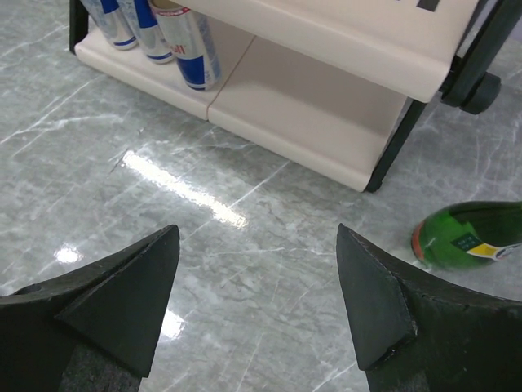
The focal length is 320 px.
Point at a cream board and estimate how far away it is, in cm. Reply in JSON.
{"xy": [395, 44], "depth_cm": 20.5}
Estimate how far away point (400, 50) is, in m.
0.204
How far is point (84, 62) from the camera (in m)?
0.479
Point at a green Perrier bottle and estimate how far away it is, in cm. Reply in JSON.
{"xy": [470, 234], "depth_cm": 28.3}
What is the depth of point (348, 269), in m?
0.124
